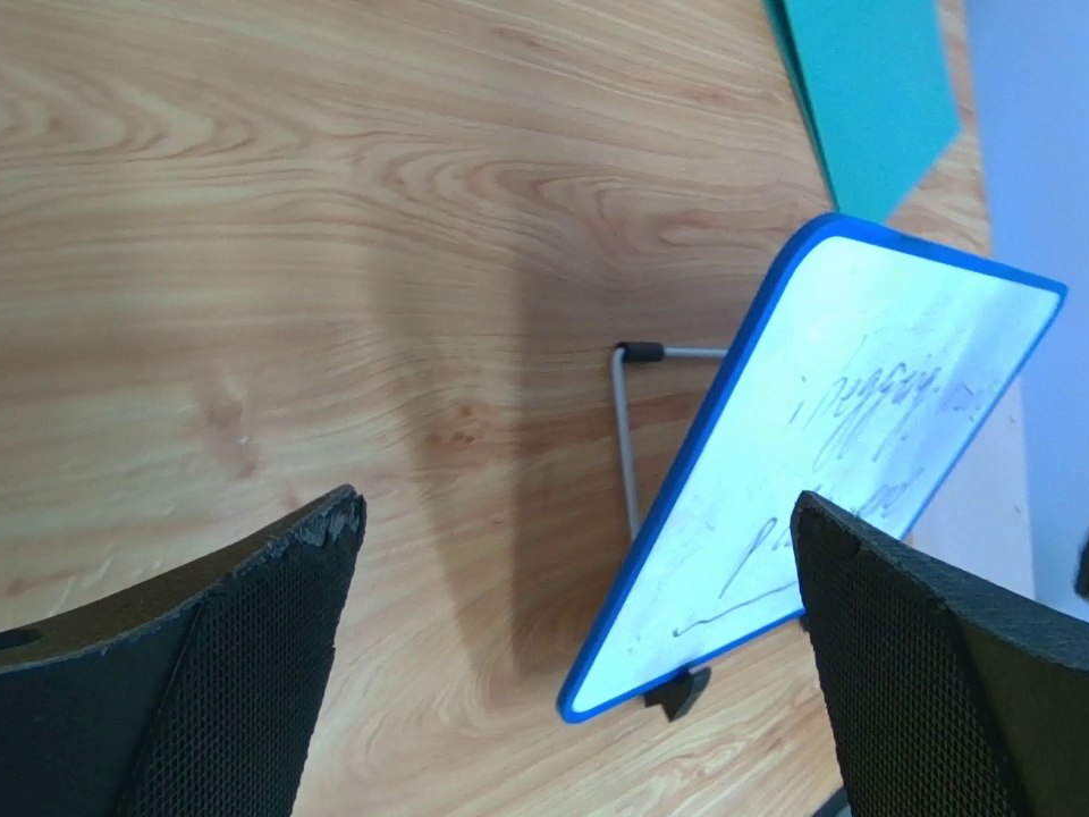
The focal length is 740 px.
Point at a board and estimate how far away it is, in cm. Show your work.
Position in the image: (892, 327)
Edge pixels: (639, 693), (943, 247)
Apparent span = sqrt((943 - 639)^2 + (693 - 247)^2) = 540 px
True span ≈ 21.6 cm
Depth = focal length * true span / apparent span = 740 * 21.6 / 540 = 29.6 cm
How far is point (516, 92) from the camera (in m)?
0.329
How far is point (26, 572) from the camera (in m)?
0.197
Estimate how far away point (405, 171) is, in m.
0.287
